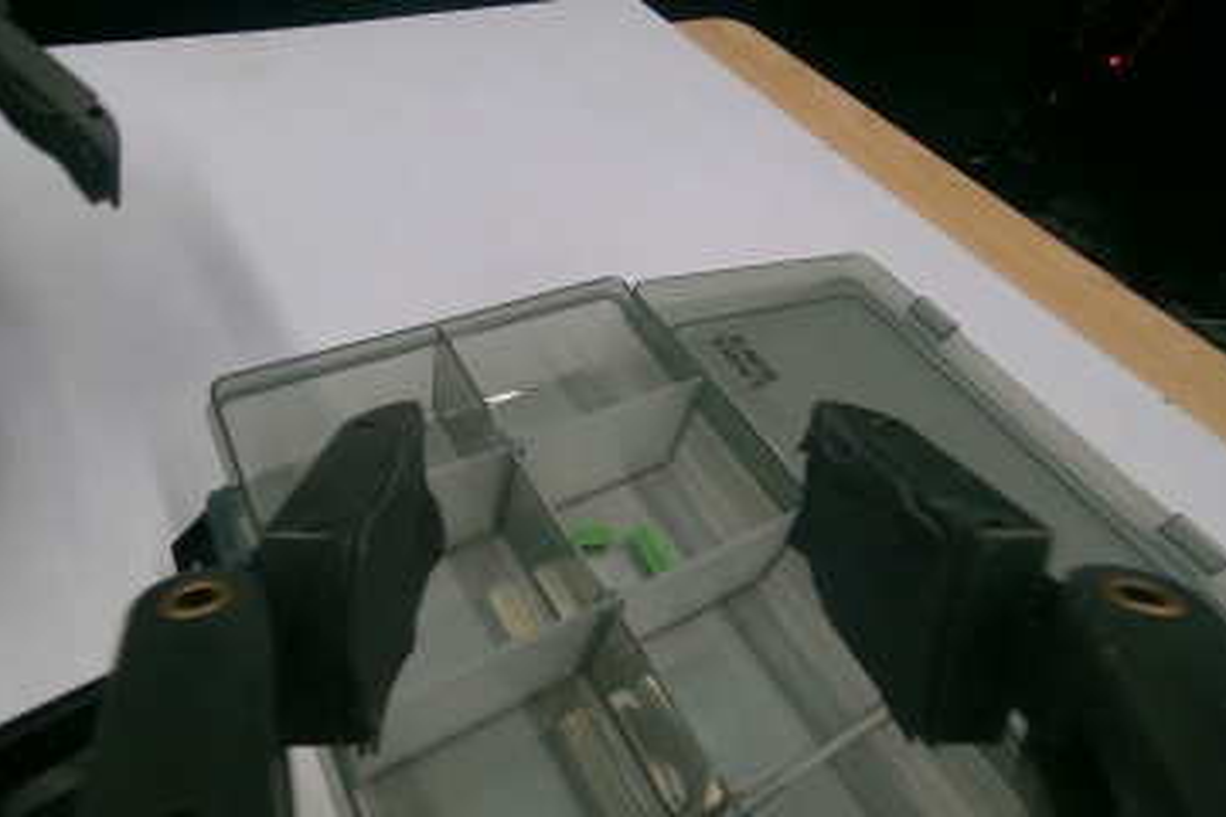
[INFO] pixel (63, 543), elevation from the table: 0 cm
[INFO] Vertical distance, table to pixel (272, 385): 4 cm
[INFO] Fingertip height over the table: 11 cm
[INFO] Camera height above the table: 20 cm
